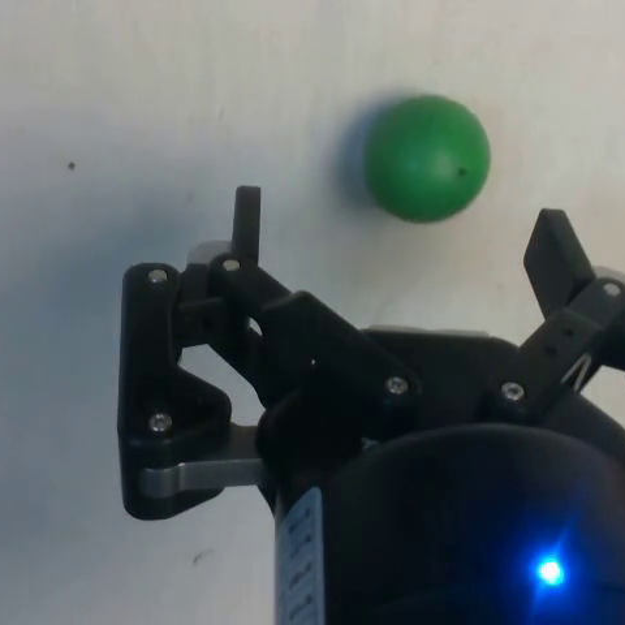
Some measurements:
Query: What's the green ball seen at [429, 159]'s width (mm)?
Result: About 41 millimetres
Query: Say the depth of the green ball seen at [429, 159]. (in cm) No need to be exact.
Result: About 25 centimetres
